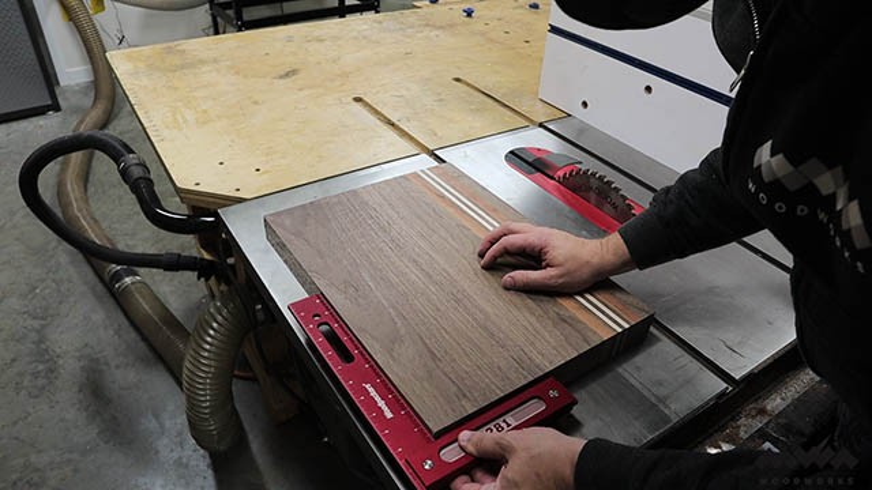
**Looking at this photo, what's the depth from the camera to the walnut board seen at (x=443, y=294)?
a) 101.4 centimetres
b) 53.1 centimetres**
a

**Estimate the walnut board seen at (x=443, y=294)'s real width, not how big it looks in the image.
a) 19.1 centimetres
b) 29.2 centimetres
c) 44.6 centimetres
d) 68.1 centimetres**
b

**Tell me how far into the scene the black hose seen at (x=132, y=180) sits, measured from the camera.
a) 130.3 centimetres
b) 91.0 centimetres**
a

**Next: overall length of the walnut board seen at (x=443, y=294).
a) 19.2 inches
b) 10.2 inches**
a

